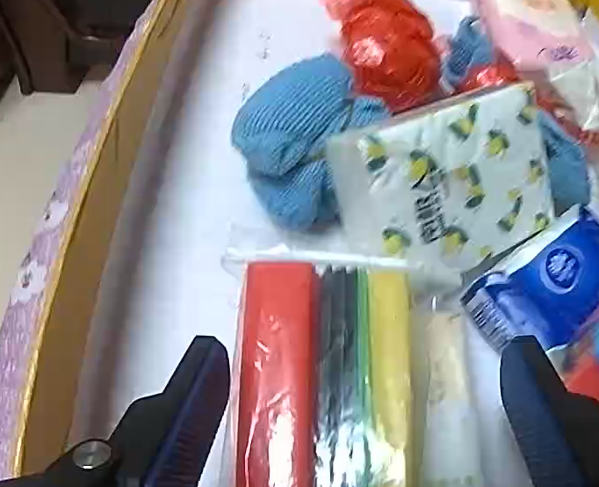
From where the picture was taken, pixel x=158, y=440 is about 8 centimetres away.
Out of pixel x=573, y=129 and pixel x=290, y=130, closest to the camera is pixel x=290, y=130.
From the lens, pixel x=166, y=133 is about 21 centimetres away.
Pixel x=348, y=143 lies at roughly 15 centimetres from the camera.
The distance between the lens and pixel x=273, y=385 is 13 centimetres.
